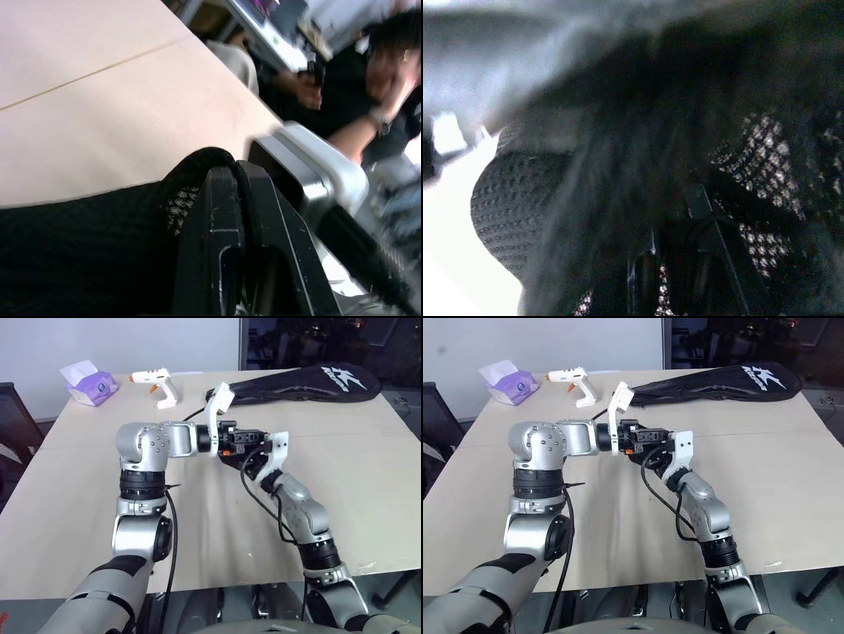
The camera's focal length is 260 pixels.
Question: Please determine how far apart the person seen at (368,85) and the spot at pixel (187,222) are. Measure in centimeters.
Answer: 98.5

Question: What's the camera depth reading for the person seen at (368,85), in centimeters?
Answer: 85.2

Question: Need depth of the spot at pixel (187,222) from the camera. Measure in centimeters.
Answer: 6.5

Question: Depth of the spot at pixel (233,110) from the viewer, in centimeters?
Answer: 50.1

Question: If you measured straight from the spot at pixel (233,110) to the spot at pixel (166,181) with a ruler, what would you get, in centimeters?
Answer: 41.2

Question: Which one is closer to the lens, the spot at pixel (346,125) or the spot at pixel (67,173), in this image?
Answer: spot at pixel (67,173)

Question: Is the spot at pixel (166,181) or is the spot at pixel (232,196) the farther one from the camera?
Answer: spot at pixel (166,181)

Question: How far into the scene is the spot at pixel (158,21), counting from the camera, in centimeters?
Answer: 50.2

